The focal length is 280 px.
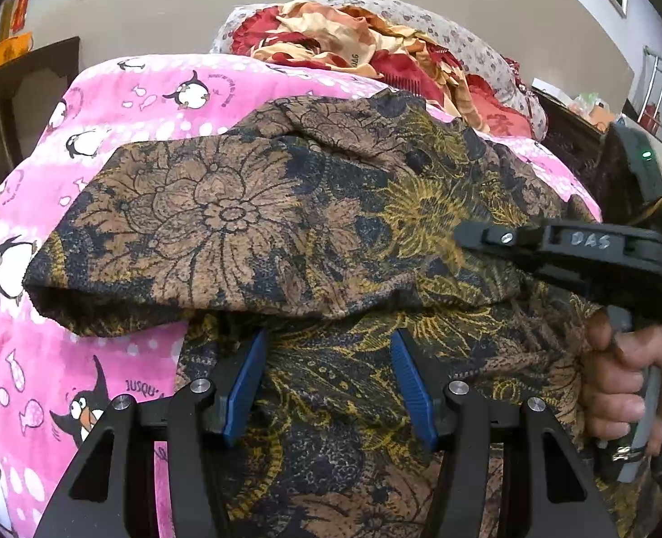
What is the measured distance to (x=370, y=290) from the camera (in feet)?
0.458

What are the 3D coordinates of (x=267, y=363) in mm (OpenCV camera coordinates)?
(-26, 39, 109)

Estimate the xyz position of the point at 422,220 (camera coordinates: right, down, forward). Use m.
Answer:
(0.065, -0.034, 0.187)

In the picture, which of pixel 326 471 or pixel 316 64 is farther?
pixel 316 64

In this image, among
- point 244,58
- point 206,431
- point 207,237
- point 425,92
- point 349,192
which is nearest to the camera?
point 206,431

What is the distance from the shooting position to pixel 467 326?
0.145 m

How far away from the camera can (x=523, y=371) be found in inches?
5.00

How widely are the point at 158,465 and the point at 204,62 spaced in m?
0.336

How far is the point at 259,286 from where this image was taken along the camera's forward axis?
11.2cm

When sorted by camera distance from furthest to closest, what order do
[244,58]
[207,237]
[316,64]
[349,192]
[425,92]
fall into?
[425,92], [316,64], [244,58], [349,192], [207,237]

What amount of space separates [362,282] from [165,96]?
0.838ft

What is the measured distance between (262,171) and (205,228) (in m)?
0.057

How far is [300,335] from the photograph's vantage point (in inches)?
4.77

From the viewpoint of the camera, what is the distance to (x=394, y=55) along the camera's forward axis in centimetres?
58.4

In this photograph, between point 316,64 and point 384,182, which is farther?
point 316,64

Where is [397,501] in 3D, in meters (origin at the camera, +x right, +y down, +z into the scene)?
(0.026, 0.088, 0.076)

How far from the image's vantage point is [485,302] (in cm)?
15.4

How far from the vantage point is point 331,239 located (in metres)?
0.154

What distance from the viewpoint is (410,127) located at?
0.753 feet

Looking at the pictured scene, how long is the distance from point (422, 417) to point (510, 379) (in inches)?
3.60

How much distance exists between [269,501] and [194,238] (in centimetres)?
11.4

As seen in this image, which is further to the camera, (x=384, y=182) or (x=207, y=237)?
(x=384, y=182)

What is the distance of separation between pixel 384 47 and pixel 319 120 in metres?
0.616
